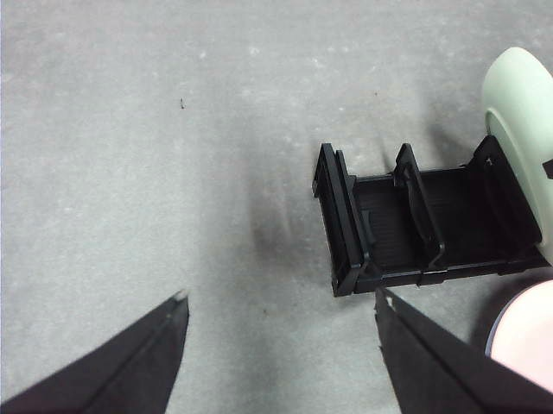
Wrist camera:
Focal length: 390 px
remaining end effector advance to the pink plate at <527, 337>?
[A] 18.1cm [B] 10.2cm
A
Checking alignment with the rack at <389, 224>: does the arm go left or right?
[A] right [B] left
A
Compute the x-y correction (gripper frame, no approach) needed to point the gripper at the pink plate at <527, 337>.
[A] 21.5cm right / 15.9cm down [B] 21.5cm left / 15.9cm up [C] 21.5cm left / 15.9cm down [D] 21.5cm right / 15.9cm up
A
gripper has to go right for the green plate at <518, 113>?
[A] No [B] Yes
B
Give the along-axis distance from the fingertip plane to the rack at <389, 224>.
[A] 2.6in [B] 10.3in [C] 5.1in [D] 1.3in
B
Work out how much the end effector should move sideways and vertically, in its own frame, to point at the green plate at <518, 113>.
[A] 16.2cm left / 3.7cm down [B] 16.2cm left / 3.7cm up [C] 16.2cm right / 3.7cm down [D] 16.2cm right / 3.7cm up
D
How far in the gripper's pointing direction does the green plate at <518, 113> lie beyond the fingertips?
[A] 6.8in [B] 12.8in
A
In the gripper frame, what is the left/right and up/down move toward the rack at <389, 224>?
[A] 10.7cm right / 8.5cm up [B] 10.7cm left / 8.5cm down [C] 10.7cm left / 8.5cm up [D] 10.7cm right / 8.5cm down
D
